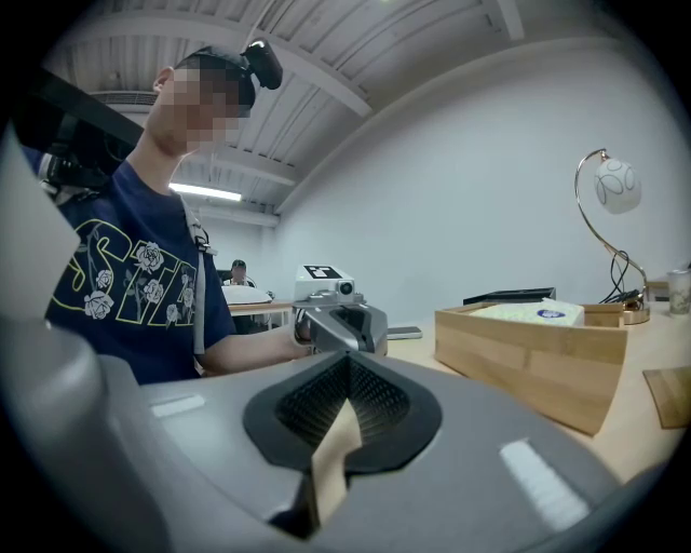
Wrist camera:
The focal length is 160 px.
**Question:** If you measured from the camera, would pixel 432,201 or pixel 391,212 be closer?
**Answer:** pixel 432,201

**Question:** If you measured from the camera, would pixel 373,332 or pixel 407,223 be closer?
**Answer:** pixel 373,332

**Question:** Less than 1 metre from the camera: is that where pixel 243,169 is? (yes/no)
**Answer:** no

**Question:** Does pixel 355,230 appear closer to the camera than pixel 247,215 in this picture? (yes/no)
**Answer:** yes

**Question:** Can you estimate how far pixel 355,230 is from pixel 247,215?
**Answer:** 3.31 metres

